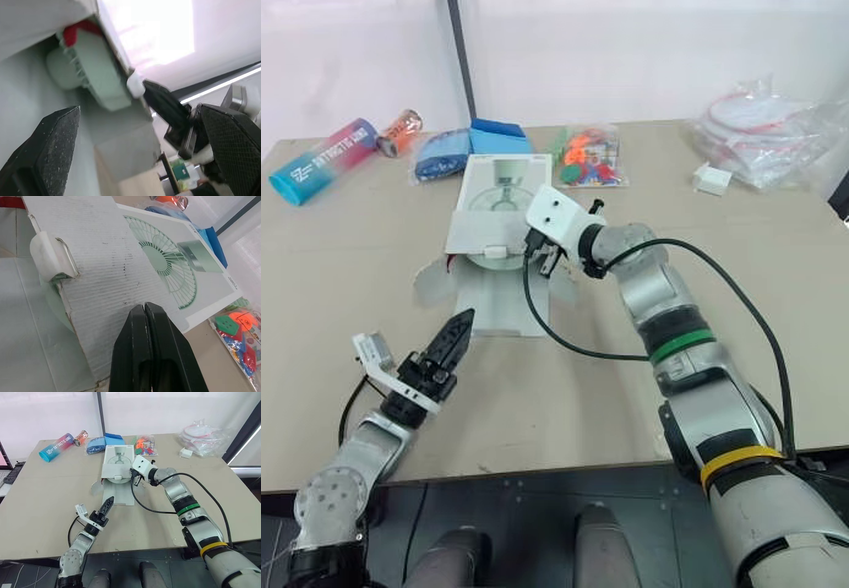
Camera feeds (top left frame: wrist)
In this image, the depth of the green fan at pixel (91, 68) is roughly 14.0 cm.
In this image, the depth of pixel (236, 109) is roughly 16.5 cm.
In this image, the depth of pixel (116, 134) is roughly 22.3 cm.
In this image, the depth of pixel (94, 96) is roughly 15.6 cm.
